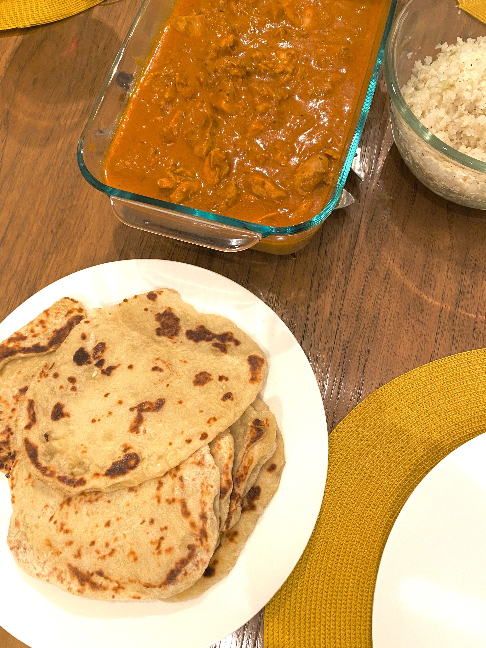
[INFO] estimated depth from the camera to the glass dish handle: 57.2 cm
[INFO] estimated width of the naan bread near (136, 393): 14.2 cm
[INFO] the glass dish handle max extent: 12.5 cm
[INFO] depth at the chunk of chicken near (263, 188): 56.3 cm
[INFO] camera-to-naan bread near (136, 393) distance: 55.4 cm
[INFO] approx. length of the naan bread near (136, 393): 20.6 cm
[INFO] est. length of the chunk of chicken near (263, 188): 3.7 cm
